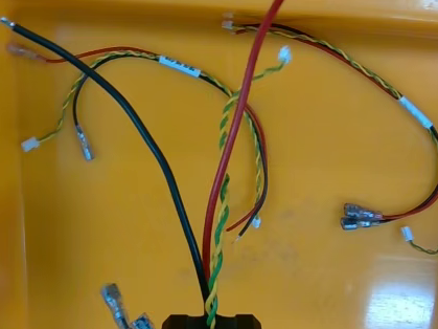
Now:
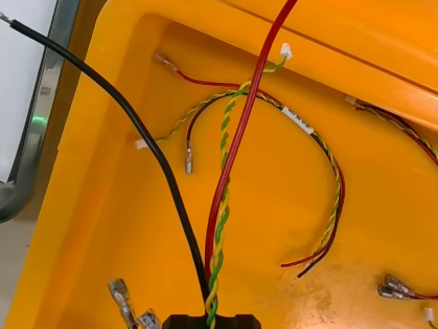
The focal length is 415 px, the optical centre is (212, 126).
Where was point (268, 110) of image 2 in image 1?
[144, 66]
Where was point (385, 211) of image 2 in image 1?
[312, 134]
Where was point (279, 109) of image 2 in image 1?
[155, 61]
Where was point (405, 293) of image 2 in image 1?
[371, 219]
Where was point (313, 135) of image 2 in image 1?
[201, 77]
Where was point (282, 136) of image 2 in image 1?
[171, 89]
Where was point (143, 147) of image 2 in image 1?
[33, 147]
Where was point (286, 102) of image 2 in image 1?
[160, 50]
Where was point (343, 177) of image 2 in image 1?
[253, 111]
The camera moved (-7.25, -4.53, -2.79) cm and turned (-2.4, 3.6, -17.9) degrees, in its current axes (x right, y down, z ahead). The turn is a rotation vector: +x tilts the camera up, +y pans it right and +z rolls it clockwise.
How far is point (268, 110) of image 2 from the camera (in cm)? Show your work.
In image 1: (144, 66)
Lens distortion: small
Corrected for the turn = (144, 66) rotated by (2.4, -3.6, 17.9) degrees = (142, 25)
Disparity in x = 142 - 268 = -126 px
Pixels from centre = 142 - 212 = -70 px
Depth = (focal length * move right - pixels from centre * move ahead) / disparity = (415 * (-7.25) - (-70) * (-2.79)) / (-126) = (-3008.75 - 195.3) / (-126) = -3204.05 / (-126) = 25.4 cm
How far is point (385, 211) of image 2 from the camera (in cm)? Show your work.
In image 1: (312, 134)
Lens distortion: small
Corrected for the turn = (312, 134) rotated by (2.4, -3.6, 17.9) degrees = (281, 143)
Disparity in x = 281 - 385 = -104 px
Pixels from centre = 281 - 212 = 69 px
Depth = (focal length * move right - pixels from centre * move ahead) / disparity = (415 * (-7.25) - 69 * (-2.79)) / (-104) = (-3008.75 - (-192.51)) / (-104) = -2816.24 / (-104) = 27.1 cm
